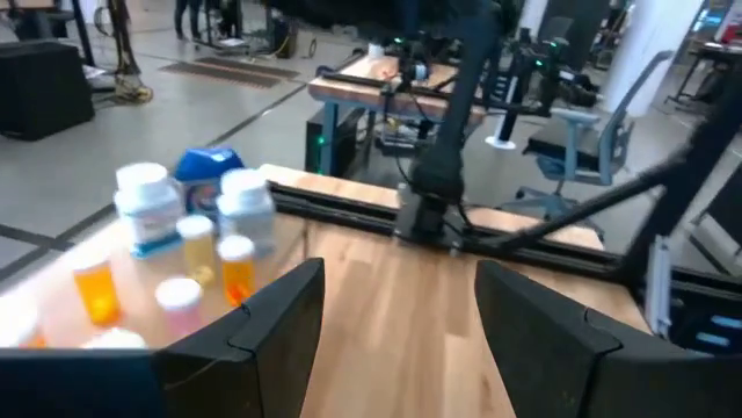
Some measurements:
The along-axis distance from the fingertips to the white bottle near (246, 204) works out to 9.5 in.
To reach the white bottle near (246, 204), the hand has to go left.
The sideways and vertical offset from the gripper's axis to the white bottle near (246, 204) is 5.2 in to the left and 2.4 in down.
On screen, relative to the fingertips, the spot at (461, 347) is lower.
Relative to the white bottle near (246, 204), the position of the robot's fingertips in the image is lower.
